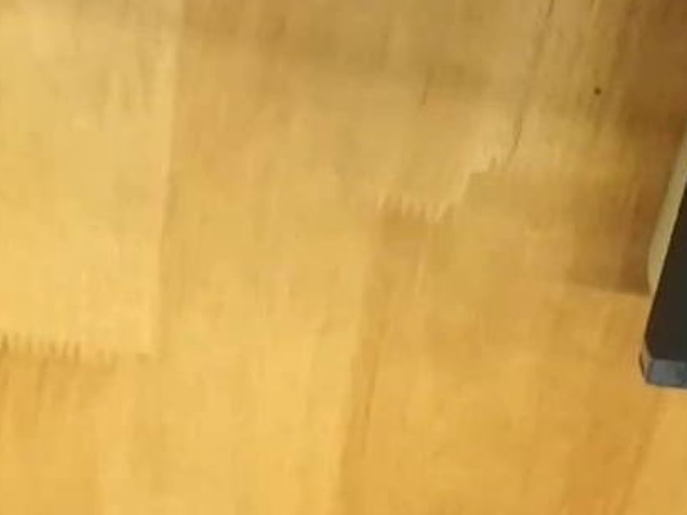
The depth of pixel 591,425 is 14.5 in.
The actual distance between pixel 234,269 and pixel 119,492 is close to 3.4 in.
The estimated distance from pixel 212,289 to pixel 110,60 is 2.6 in.
The real-world distance between pixel 502,292 and pixel 99,342 is approximately 4.5 in.
